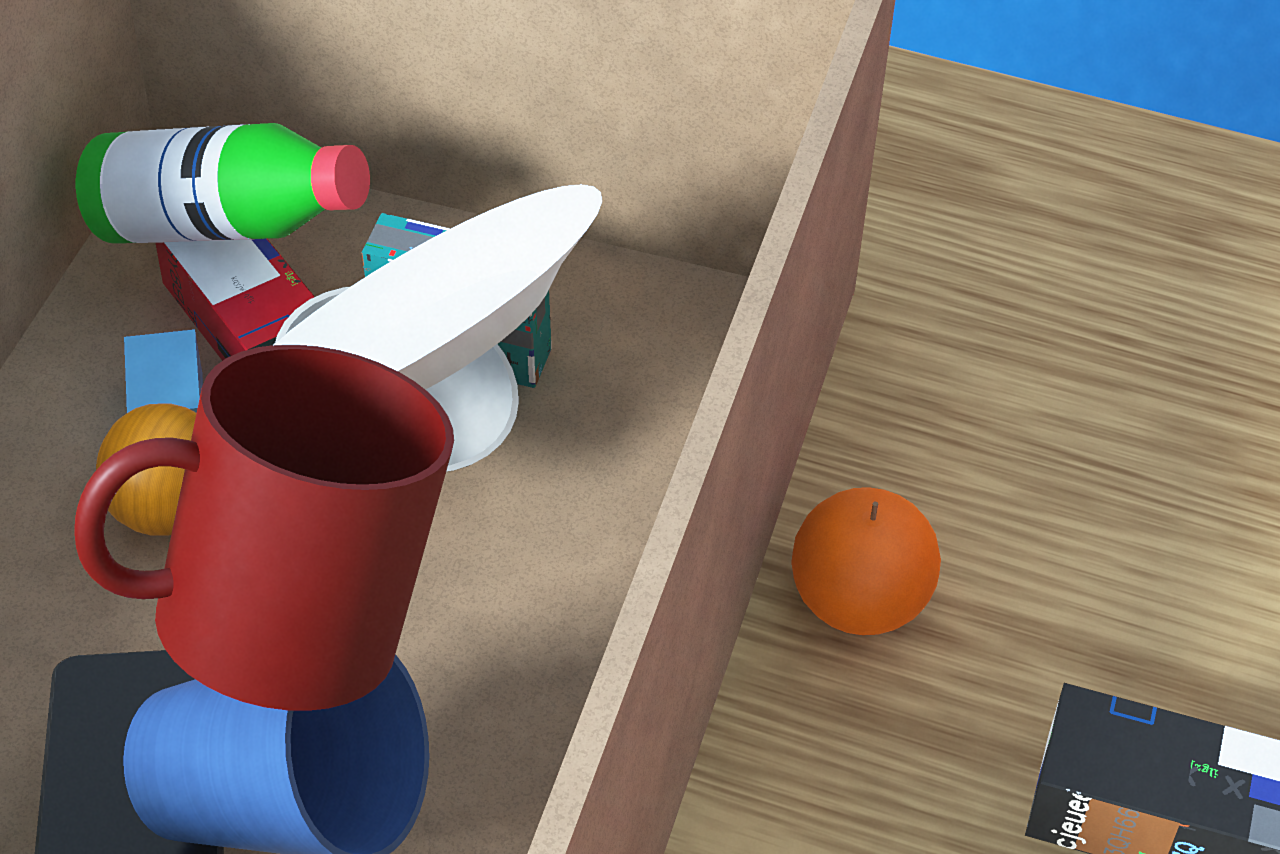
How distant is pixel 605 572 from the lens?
3.463ft

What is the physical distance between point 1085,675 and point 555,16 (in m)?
0.397

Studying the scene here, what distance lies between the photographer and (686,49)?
3.561 ft

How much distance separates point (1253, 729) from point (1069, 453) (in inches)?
6.72

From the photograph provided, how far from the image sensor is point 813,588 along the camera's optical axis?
101.0 cm

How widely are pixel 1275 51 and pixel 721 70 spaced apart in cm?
161.7

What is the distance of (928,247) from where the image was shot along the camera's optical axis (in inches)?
47.50

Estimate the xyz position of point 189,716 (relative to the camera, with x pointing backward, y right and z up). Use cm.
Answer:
(-85.1, -16.8, -10.8)

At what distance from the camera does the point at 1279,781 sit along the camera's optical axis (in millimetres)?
872

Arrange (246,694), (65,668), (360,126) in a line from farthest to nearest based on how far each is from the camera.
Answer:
(360,126)
(65,668)
(246,694)

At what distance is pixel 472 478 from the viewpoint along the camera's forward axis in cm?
109.0

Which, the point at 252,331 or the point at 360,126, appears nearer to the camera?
the point at 252,331

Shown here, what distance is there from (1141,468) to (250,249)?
1.478 feet

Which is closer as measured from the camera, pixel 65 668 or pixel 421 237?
pixel 65 668

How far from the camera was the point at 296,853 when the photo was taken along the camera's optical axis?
2.761ft

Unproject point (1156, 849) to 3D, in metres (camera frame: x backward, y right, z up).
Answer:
(-0.877, 0.198, -0.162)

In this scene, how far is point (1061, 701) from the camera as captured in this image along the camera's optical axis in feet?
2.932

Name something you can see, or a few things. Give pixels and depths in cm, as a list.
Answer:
- bottle (213, 183): 106.9 cm
- plate (456, 288): 102.3 cm
